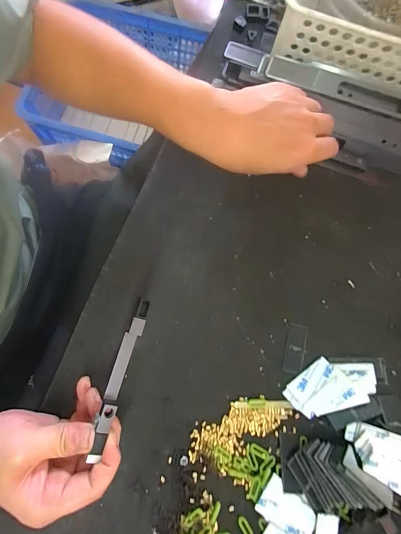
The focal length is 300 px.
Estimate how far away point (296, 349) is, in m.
0.32
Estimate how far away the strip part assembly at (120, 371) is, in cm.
26.5
